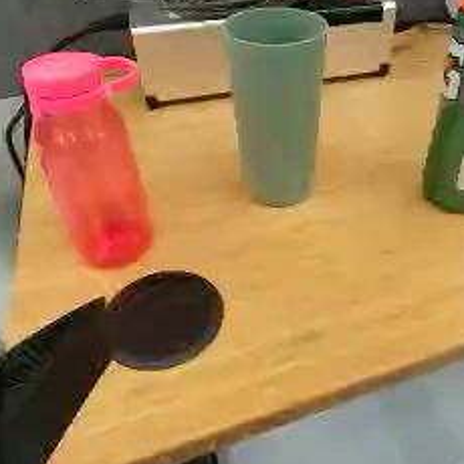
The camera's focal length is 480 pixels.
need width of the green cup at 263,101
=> 7.4 centimeters, roughly.
